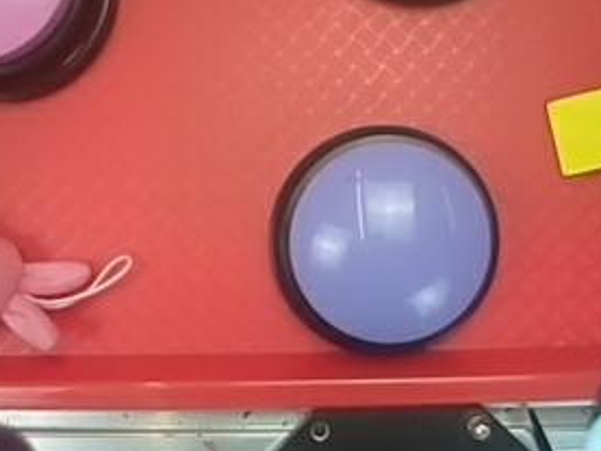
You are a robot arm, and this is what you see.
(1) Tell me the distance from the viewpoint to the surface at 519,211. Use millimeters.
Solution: About 281 millimeters
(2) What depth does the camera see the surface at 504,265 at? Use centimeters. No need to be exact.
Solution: About 28 centimeters
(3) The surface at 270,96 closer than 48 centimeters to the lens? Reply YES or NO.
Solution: YES
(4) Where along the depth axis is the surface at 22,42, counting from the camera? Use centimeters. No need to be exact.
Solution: About 26 centimeters
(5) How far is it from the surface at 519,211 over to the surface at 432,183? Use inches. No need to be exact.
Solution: About 2 inches
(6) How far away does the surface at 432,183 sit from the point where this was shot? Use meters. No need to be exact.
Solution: About 0.25 meters
